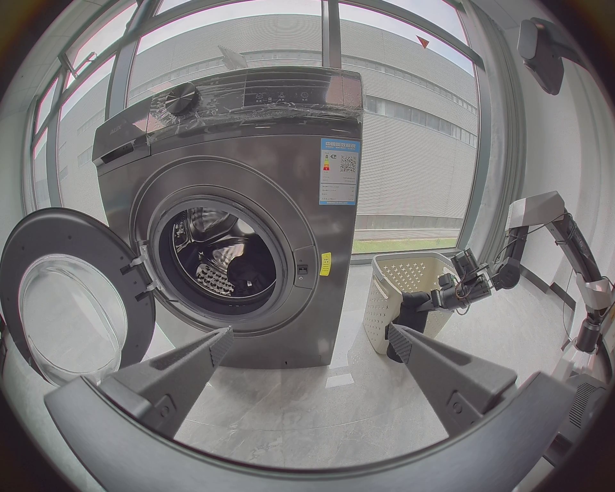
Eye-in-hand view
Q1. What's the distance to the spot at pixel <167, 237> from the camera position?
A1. Roughly 32.3cm

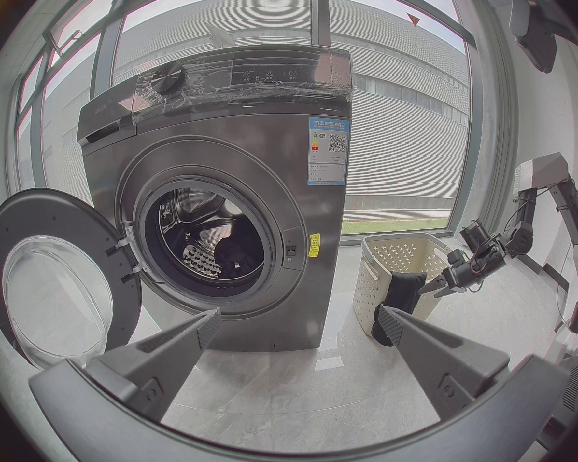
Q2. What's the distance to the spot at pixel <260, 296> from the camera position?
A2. Roughly 40.1cm

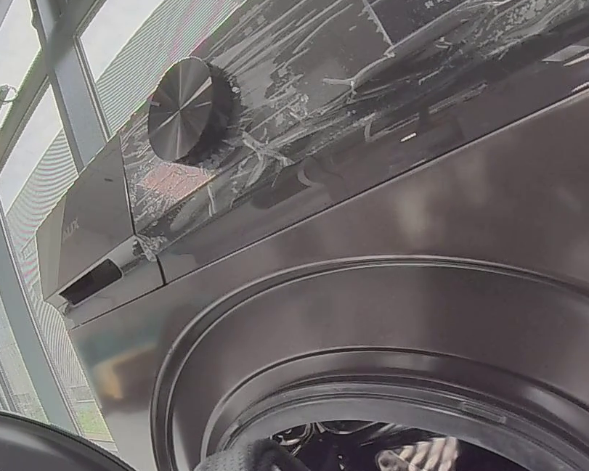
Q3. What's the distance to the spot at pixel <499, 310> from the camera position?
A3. Roughly 15.1cm

